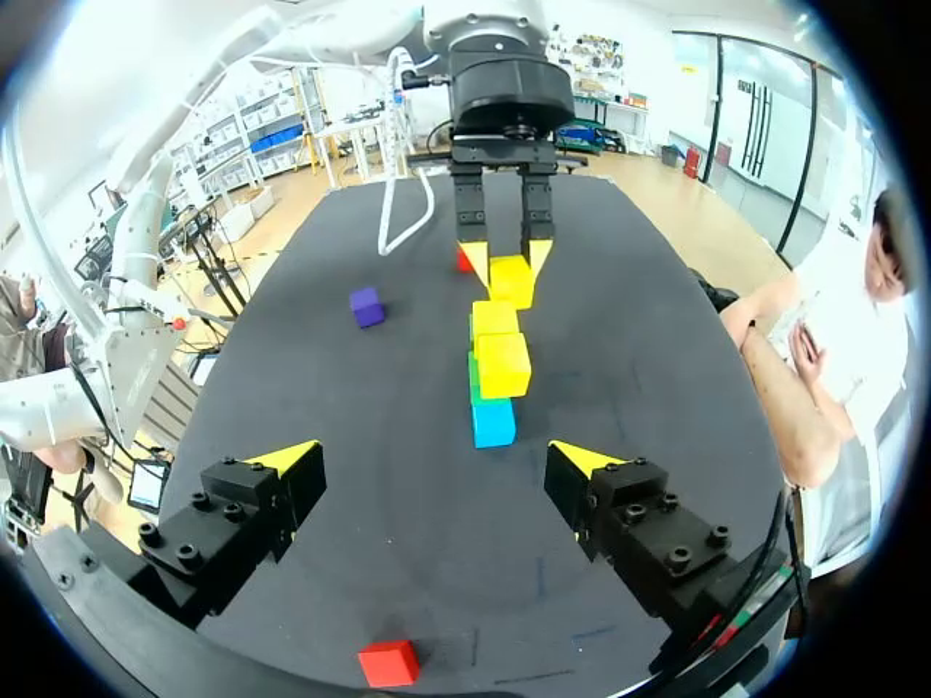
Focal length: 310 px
Question: If I exchange the positions of the yellow cube @ (505, 359) and the purple cube @ (364, 301), which way does the purple cube @ (364, 301) travel in this photo, left or right?
Answer: right

Question: If the purple cube @ (364, 301) tows the yellow cube @ (505, 359) behind it, which way is the pair heading in the image, right or left?
Answer: left

